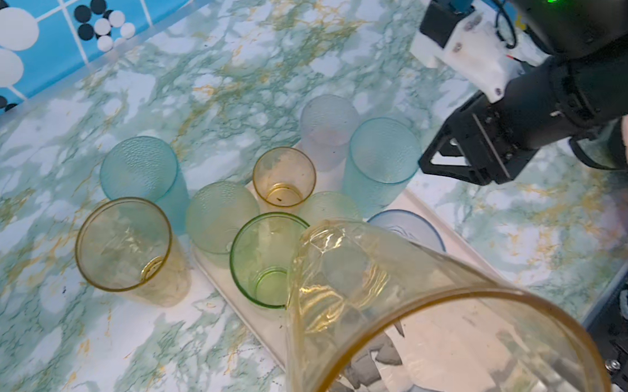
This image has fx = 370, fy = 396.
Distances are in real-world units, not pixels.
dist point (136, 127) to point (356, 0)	16.6 inches
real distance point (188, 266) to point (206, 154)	6.1 inches
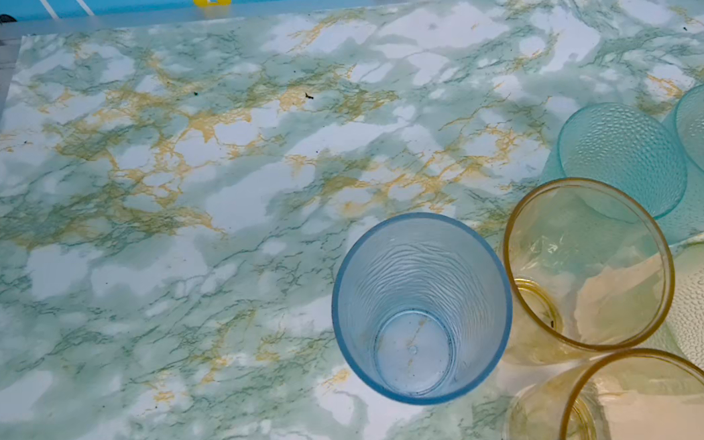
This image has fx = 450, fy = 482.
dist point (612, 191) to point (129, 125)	15.7 inches
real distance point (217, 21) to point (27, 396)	13.3 inches
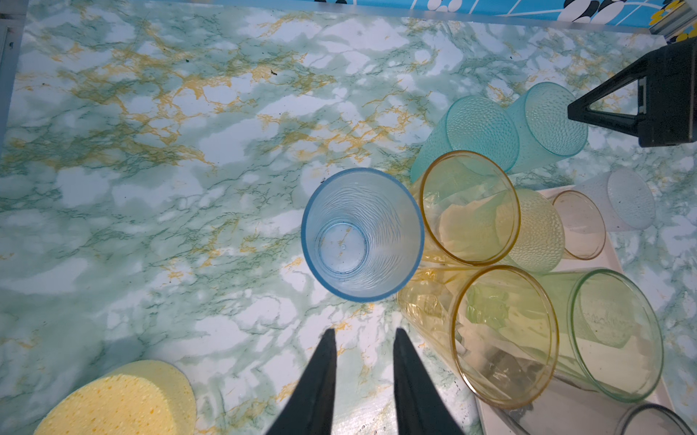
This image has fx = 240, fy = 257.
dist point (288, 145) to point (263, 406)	10.5 inches
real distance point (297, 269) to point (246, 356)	3.7 inches
